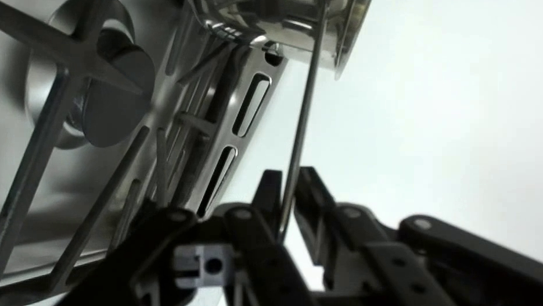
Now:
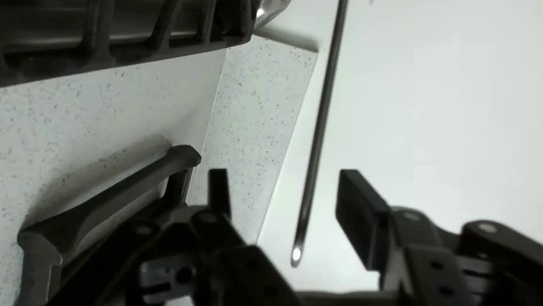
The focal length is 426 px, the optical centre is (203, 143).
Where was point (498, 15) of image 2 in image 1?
hidden
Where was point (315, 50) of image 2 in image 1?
hidden
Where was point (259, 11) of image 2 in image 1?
hidden
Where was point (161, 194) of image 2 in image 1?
out of view
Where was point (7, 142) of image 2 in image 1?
out of view
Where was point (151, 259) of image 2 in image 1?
on the gripper
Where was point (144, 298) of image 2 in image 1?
on the gripper
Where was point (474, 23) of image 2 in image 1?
hidden
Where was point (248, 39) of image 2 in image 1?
hidden
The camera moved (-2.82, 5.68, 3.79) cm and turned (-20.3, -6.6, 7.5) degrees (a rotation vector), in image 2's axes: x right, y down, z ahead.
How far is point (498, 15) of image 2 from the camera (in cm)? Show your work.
Match in image 1: hidden, so can't triangulate
Estimated depth: about 41.0 cm
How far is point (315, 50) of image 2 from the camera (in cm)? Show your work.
Match in image 1: hidden, so can't triangulate
Estimated depth: about 47.0 cm
